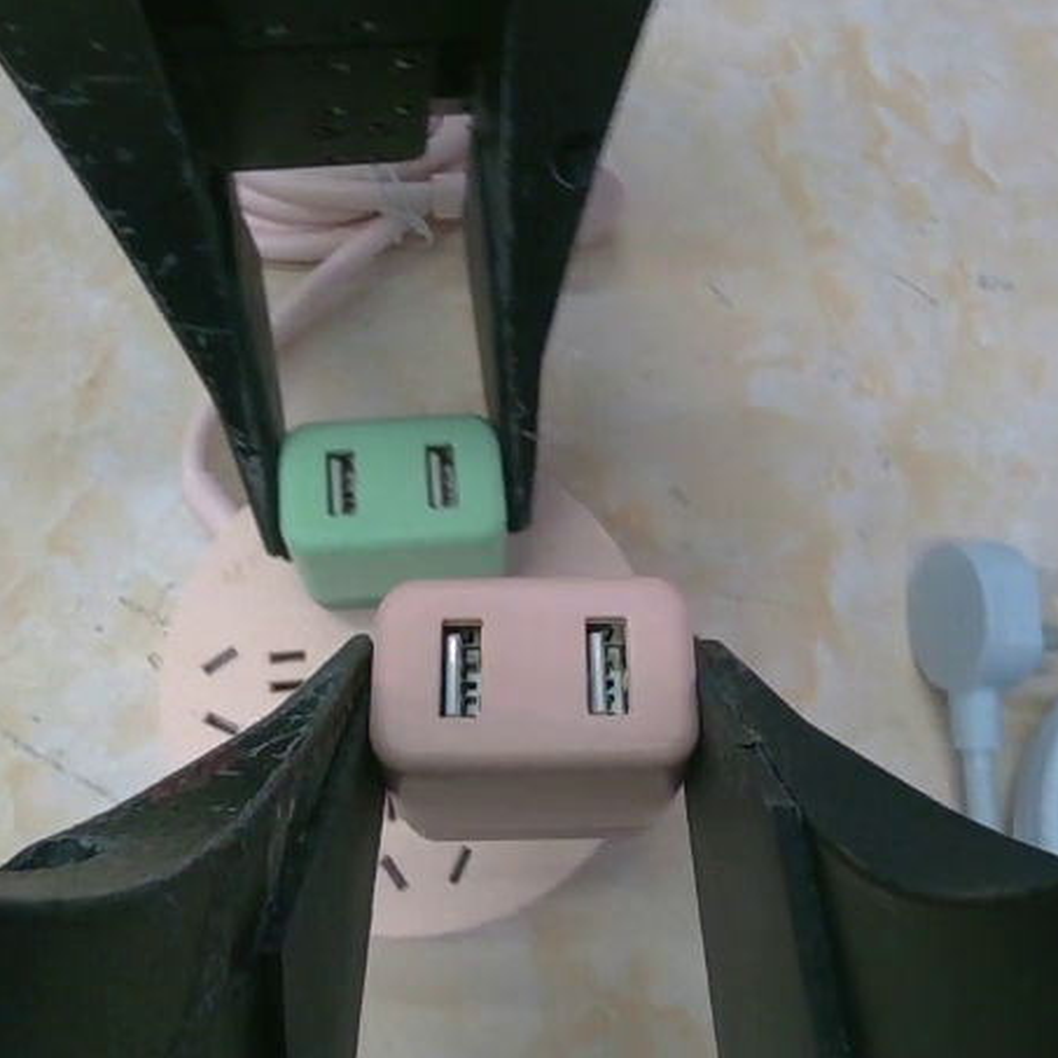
<question>A robot reported the green plug seen at (391, 482) as the less distant object compared with the pink plug seen at (536, 680). Was that report accurate?
(A) yes
(B) no</question>
<answer>(B) no</answer>
<question>Suppose the green plug seen at (391, 482) and the pink plug seen at (536, 680) were shifted, keeping their distances from the camera, so it looked straight through both. Which would be in front, the green plug seen at (391, 482) or the pink plug seen at (536, 680)?
(A) the pink plug
(B) the green plug</question>
<answer>(A) the pink plug</answer>
<question>With a gradient filter shading the lower part of the frame, which of the pink plug seen at (536, 680) or the green plug seen at (391, 482) receives heavier shading?
(A) the pink plug
(B) the green plug</question>
<answer>(A) the pink plug</answer>
